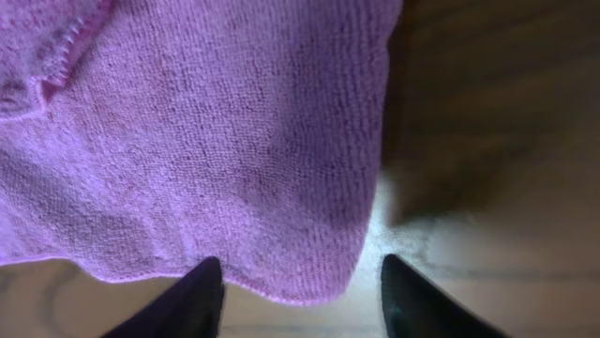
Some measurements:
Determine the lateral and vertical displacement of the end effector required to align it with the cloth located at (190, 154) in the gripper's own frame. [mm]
40 left and 29 up

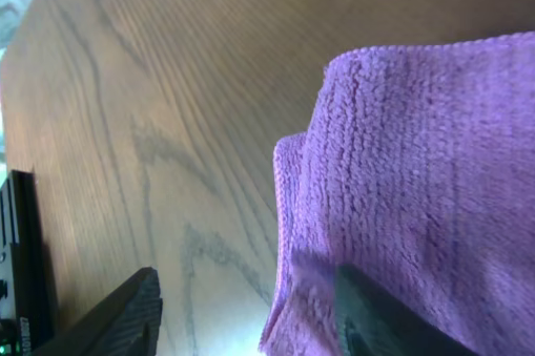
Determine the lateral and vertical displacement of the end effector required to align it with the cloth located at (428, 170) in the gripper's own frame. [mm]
58 right and 26 up

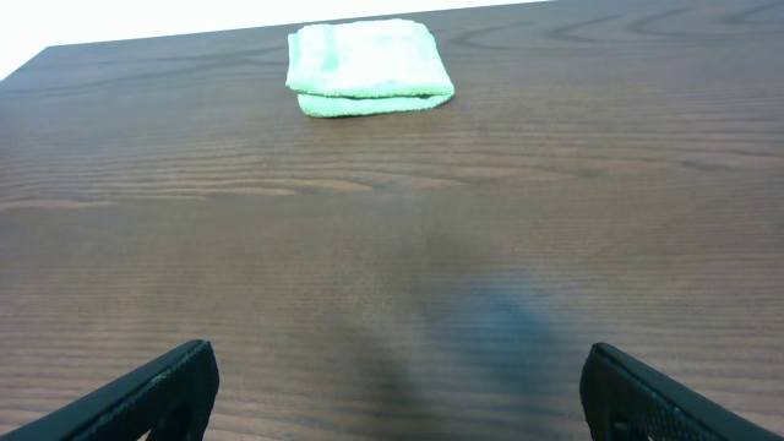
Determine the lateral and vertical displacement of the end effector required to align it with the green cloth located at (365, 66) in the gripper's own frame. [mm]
28 left and 38 up

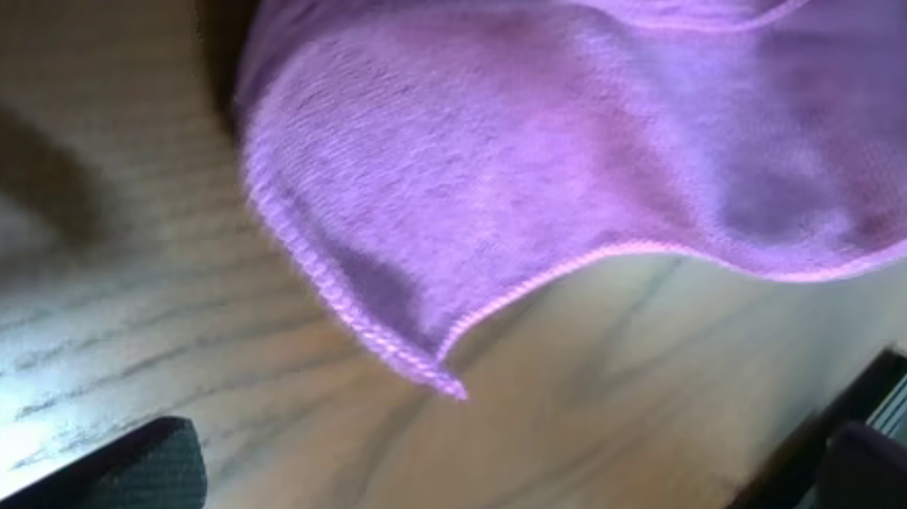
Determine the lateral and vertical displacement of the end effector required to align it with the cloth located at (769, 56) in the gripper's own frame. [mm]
76 right and 29 up

